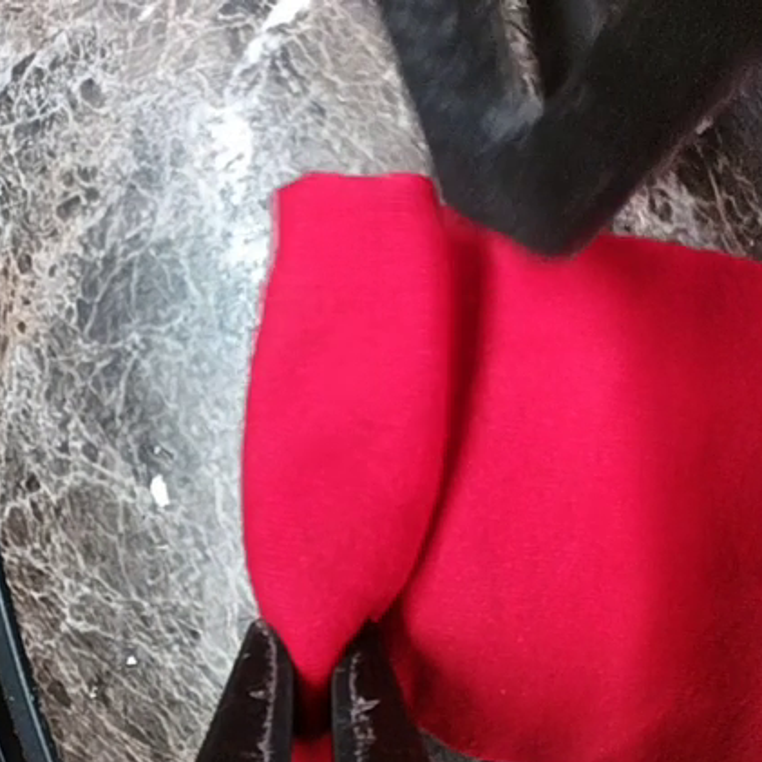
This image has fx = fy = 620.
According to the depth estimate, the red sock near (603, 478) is 7.6 centimeters from the camera.
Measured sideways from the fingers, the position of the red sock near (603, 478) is 3.8 centimeters to the right.
